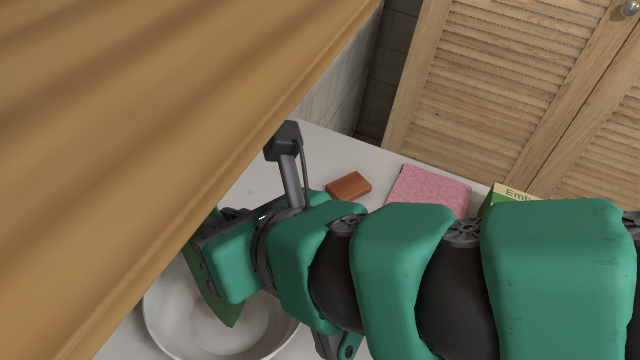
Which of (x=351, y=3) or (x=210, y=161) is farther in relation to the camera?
(x=351, y=3)

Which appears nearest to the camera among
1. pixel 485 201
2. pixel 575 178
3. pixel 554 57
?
pixel 485 201

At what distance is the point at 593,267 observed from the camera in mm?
164

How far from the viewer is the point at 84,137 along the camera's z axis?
209mm

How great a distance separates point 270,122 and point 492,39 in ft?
3.511

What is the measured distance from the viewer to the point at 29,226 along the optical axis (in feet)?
0.565

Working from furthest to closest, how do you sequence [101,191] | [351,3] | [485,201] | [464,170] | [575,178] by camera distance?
[464,170]
[575,178]
[485,201]
[351,3]
[101,191]

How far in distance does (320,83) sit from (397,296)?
3.457ft

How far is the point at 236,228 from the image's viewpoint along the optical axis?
1.140 ft

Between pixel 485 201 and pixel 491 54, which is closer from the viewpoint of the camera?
pixel 485 201

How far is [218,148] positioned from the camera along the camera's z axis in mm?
215

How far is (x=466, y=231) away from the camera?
0.215 meters

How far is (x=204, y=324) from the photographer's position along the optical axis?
56.0cm

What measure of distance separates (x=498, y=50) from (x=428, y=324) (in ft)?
3.643

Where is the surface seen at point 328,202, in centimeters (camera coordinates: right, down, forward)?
(0.6, 1.6, 31.7)

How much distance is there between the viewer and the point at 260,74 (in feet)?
0.865

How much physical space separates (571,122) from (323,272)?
1.182 meters

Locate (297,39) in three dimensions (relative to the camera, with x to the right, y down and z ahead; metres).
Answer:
(-0.015, -0.094, 0.298)

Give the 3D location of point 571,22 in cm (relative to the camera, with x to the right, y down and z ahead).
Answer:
(59.6, -37.3, 105.9)

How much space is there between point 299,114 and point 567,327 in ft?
3.285

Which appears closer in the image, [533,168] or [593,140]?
[593,140]

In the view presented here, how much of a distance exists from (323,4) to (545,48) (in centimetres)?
97.0

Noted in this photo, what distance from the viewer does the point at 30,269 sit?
0.525 ft
